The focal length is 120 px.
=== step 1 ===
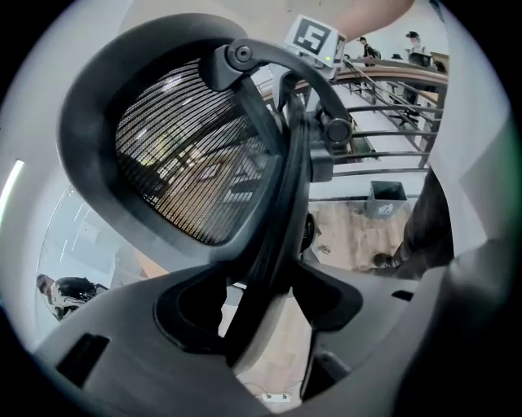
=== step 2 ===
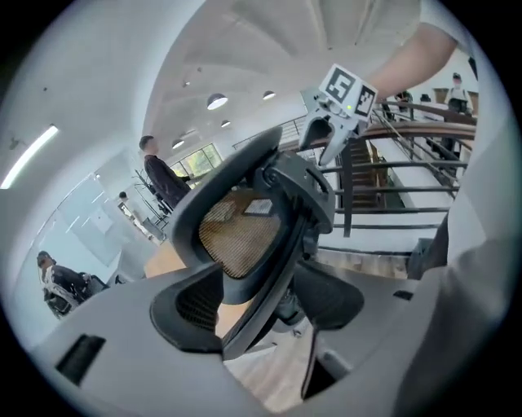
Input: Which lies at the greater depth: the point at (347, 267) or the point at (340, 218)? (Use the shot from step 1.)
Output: The point at (340, 218) is further away.
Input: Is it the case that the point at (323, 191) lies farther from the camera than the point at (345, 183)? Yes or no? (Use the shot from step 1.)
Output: yes
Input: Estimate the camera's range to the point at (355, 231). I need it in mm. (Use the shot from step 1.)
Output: Around 855 millimeters.
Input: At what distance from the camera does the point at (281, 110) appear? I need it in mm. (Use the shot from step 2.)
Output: Its depth is about 5183 millimeters.
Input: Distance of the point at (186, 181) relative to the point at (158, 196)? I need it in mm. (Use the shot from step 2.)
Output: Roughly 692 millimeters.
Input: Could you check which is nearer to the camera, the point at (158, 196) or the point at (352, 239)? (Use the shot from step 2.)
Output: The point at (352, 239) is nearer the lens.
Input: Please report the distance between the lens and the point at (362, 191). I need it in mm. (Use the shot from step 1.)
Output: The point at (362, 191) sits about 899 millimeters away.
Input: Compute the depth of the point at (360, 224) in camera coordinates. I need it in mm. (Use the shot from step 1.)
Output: Depth: 867 millimeters.
